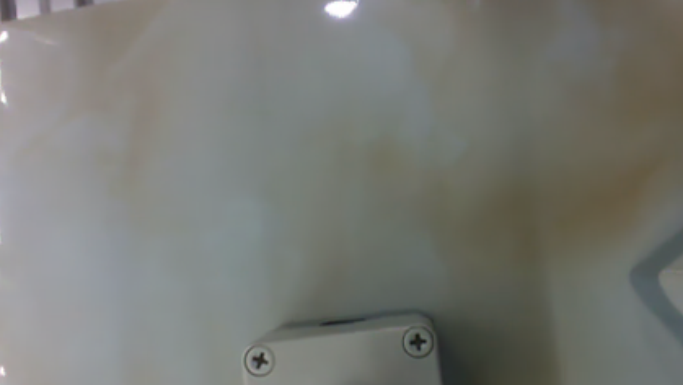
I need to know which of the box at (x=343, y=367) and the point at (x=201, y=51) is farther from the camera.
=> the point at (x=201, y=51)
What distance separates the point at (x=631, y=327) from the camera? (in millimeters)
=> approximately 341 mm
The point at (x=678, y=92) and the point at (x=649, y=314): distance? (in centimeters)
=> approximately 10.7 cm
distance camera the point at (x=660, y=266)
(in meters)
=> approximately 0.344 m
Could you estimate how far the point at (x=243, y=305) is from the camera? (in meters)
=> approximately 0.354 m
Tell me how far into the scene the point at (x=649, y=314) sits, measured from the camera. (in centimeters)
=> approximately 34.1 cm
